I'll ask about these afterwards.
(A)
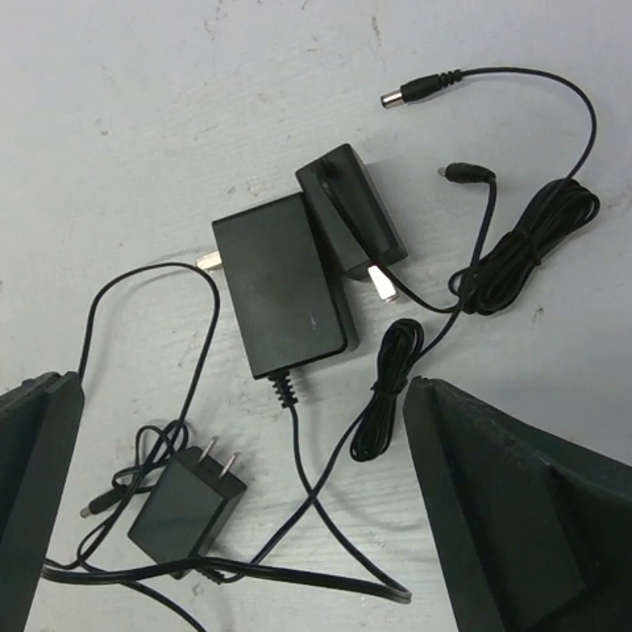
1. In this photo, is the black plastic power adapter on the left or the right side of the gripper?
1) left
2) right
1)
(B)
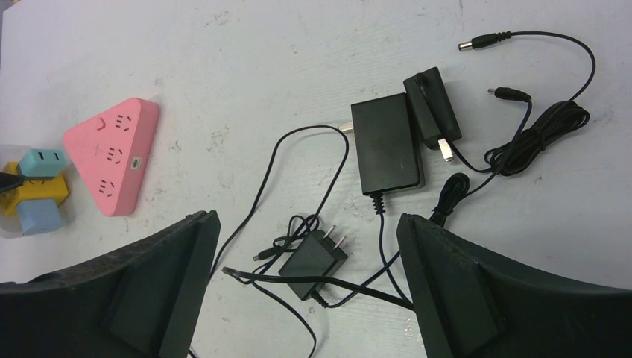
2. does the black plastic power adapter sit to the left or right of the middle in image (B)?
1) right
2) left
1)
